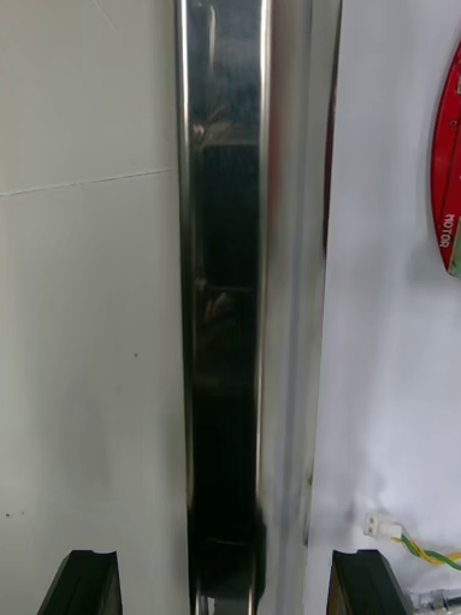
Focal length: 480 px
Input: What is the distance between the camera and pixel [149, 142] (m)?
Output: 0.094 meters or so.
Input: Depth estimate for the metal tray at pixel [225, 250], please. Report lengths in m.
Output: I'd say 0.065 meters.
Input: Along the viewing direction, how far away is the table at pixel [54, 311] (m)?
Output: I'd estimate 0.105 meters.
